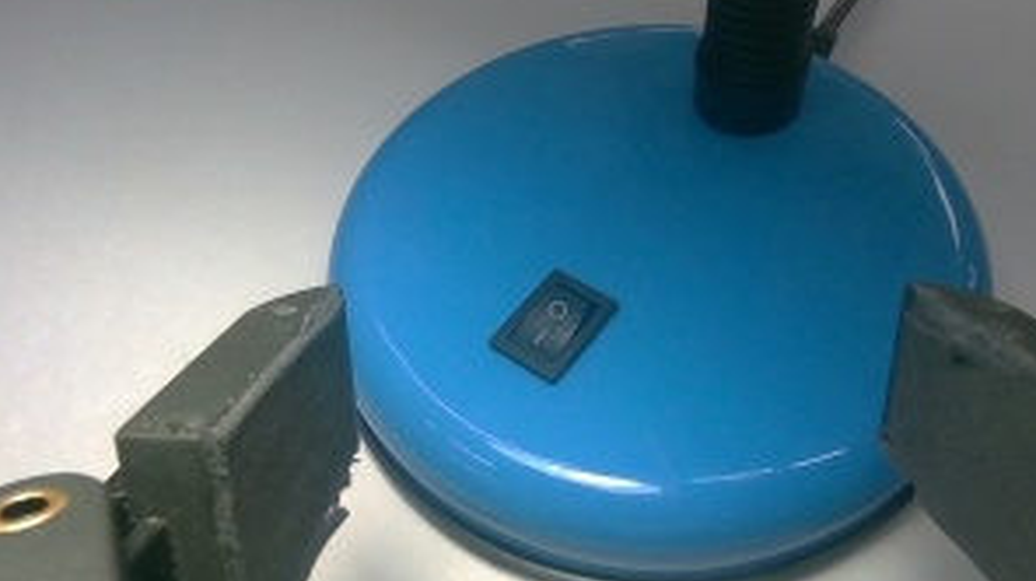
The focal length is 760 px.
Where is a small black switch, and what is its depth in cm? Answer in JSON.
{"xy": [554, 323], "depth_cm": 14.2}
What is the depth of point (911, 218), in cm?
15.3
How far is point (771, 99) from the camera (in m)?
0.161
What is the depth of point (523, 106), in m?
0.175
